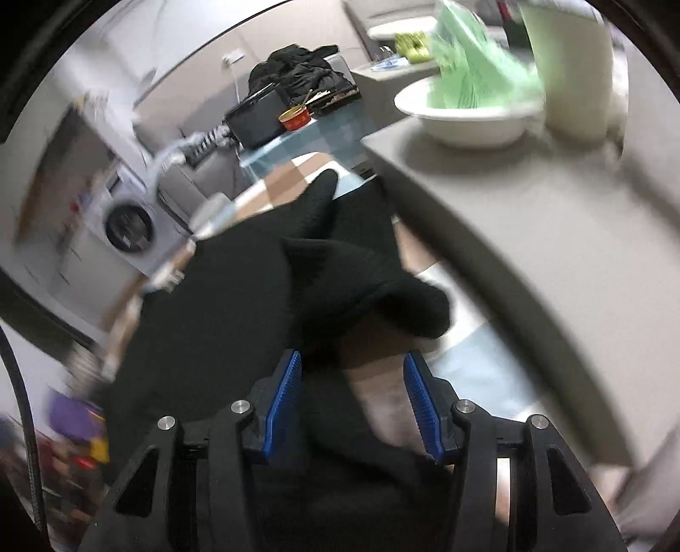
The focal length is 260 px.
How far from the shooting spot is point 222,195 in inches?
52.12

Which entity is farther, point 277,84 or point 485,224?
point 277,84

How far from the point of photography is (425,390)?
0.269 ft

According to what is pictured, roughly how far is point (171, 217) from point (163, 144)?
0.595 m

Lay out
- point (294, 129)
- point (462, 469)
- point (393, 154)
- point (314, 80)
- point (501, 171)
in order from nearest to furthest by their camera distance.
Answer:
point (462, 469) < point (501, 171) < point (393, 154) < point (294, 129) < point (314, 80)

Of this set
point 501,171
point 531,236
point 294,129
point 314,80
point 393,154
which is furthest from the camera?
point 314,80

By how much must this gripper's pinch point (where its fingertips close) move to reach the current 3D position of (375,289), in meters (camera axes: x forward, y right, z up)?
(0.014, 0.014, 0.038)

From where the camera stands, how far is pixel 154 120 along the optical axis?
1.253 meters

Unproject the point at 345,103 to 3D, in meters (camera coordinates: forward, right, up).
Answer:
(0.789, -0.009, 0.708)

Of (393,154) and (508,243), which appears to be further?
(393,154)

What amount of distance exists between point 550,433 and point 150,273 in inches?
101.81

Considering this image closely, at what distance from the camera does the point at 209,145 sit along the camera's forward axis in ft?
4.387

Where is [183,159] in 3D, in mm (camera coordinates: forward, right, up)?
(1316, -1088, 885)

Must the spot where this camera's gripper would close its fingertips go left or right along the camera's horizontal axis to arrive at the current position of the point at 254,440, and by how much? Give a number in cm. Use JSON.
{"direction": "left", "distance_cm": 2.7}

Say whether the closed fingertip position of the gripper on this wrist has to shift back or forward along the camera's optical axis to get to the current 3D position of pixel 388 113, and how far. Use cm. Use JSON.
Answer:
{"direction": "forward", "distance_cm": 37.1}

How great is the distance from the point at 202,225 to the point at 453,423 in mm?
1461

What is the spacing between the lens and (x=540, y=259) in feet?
0.330

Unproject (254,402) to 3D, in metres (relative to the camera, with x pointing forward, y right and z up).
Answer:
(0.078, -0.031, -0.036)

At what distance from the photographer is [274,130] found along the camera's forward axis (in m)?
0.888

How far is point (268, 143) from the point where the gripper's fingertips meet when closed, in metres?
1.045

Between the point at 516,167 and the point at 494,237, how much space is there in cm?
7.0

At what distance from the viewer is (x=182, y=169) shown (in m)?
1.296

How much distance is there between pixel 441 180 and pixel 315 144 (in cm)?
89.8

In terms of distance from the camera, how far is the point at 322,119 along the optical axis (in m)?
0.815

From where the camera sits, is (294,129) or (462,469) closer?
(462,469)

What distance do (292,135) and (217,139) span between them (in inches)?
32.09

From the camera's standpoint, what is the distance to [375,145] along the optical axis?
20.5 centimetres
